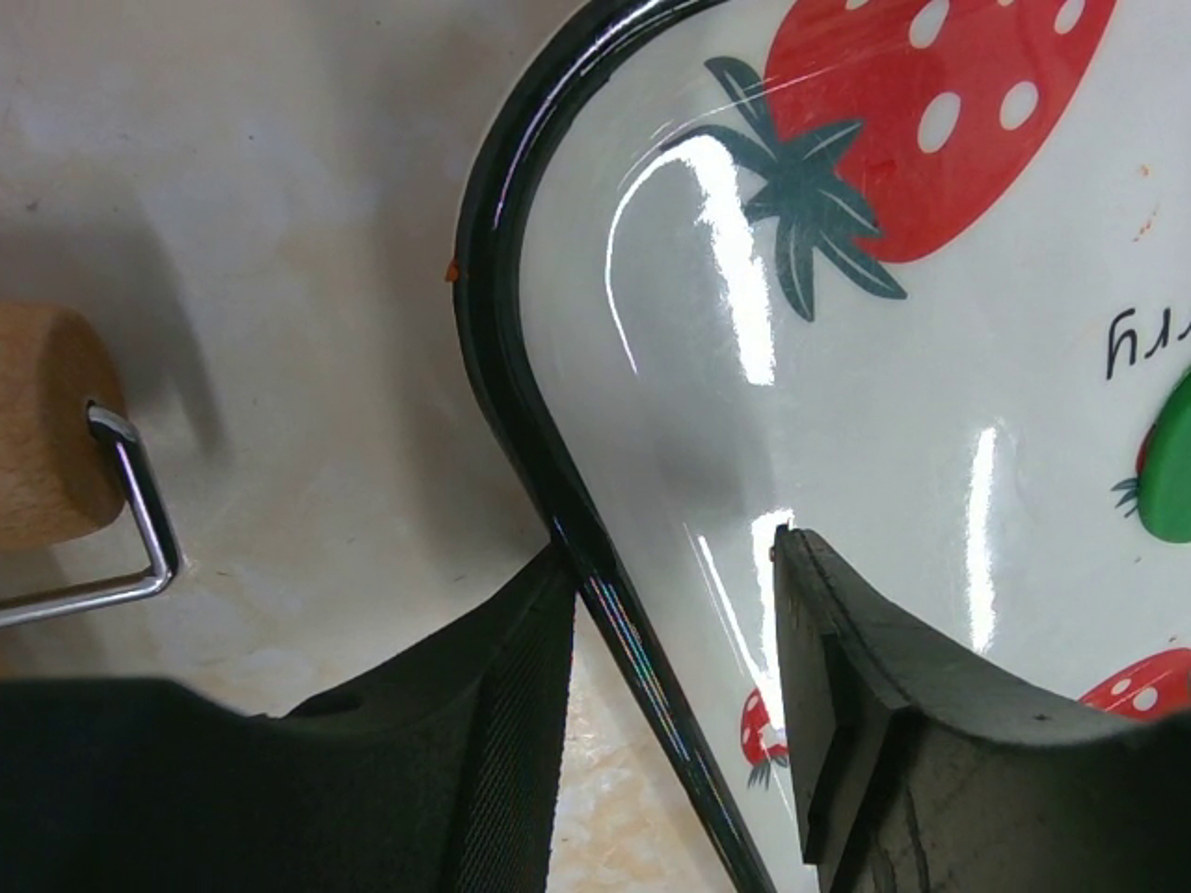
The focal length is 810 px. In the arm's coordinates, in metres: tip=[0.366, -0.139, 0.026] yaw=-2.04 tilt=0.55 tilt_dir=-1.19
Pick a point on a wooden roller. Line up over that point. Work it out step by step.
Wooden roller: at (2, 484)
Spot straight below the gripper: (675, 534)
Error right in the picture ≈ -0.085 m
Error up in the picture ≈ 0.044 m
Picture right, in the arm's axes = (cos(yaw), sin(yaw)) = (cos(-2.04), sin(-2.04)) = (-0.452, -0.892)
Picture up, in the arm's axes = (-sin(yaw), cos(yaw)) = (0.892, -0.452)
Move = error right * picture right + error up * picture up = -0.085 * (-0.452, -0.892) + 0.044 * (0.892, -0.452) = (0.078, 0.056) m
New position = tip + move = (0.366, -0.139) + (0.078, 0.056) = (0.444, -0.083) m
Distance to move = sqrt(0.078^2 + 0.056^2) = 0.096 m
Lined up already (within 0.02 m)? 0.096 >= 0.02, so no
